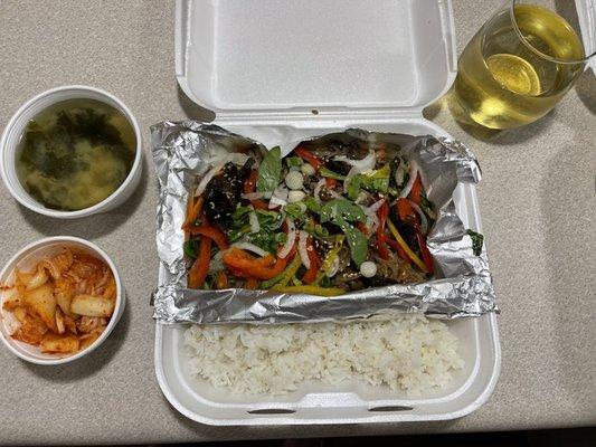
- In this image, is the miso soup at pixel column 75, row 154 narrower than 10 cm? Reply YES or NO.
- YES
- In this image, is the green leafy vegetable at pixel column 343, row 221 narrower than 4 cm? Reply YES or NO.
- YES
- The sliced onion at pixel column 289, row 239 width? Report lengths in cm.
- 0.7 cm
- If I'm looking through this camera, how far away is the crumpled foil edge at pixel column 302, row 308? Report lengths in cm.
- 51.0 cm
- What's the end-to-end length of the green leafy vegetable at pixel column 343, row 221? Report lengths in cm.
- 4.5 cm
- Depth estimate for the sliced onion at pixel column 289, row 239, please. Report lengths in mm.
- 546 mm
